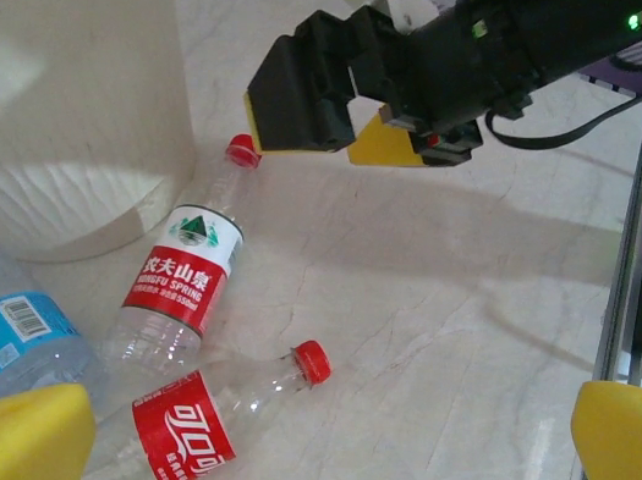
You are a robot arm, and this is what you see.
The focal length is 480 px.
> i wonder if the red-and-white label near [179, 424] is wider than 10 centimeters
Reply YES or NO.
NO
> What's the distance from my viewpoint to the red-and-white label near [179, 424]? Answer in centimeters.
28.6 centimeters
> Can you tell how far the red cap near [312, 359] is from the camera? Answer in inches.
13.0 inches
